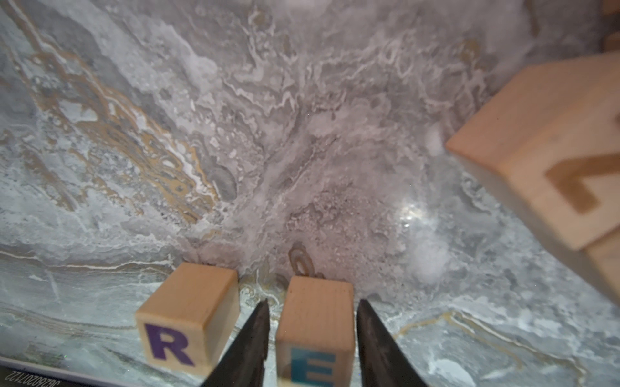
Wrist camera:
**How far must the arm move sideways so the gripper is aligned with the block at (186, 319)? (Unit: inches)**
1.9 left

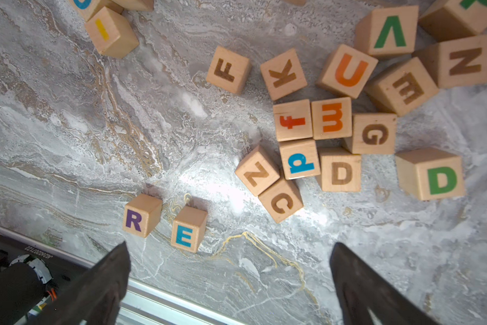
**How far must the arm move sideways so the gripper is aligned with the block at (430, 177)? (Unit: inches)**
6.2 right

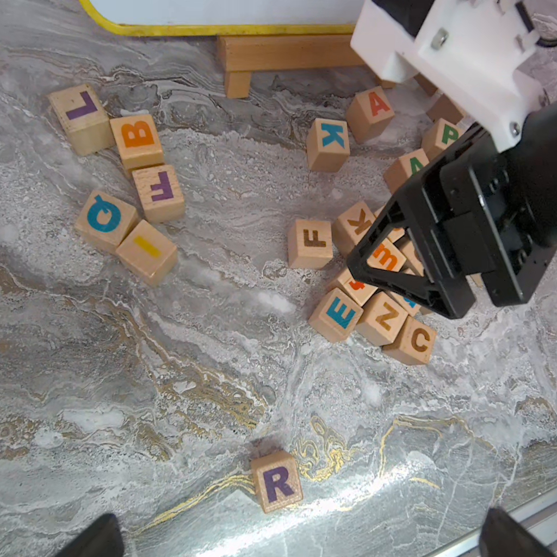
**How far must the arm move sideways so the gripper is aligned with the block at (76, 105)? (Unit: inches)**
6.2 left

